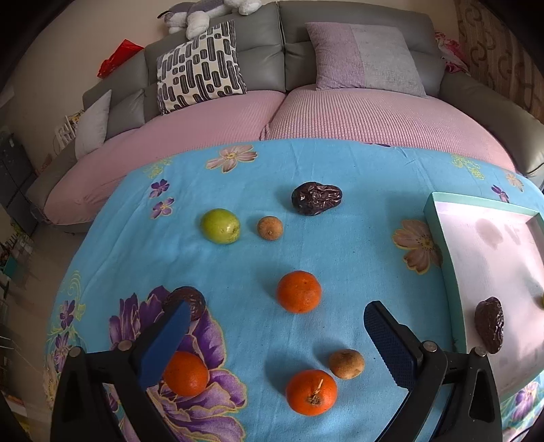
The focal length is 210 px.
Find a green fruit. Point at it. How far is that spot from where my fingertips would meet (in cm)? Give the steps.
Where the fingertips would meet: at (275, 294), depth ≈ 13.1 cm
Green fruit: at (220, 225), depth ≈ 20.9 cm
Ahead = object depth − fingertip depth = 20.9 − 13.1 = 7.8 cm
Right of the fingertips ≈ -5.7 cm
Down from the fingertips ≈ -4.9 cm
Distance = √(ahead² + right² + down²) = √(7.8² + (-5.7)² + (-4.9)²) = 10.8 cm
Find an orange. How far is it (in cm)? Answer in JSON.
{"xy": [298, 291], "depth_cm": 15.2}
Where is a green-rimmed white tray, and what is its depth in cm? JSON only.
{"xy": [439, 235], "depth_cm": 16.0}
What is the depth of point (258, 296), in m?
0.181
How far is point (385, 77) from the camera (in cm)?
45.6
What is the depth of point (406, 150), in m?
0.283
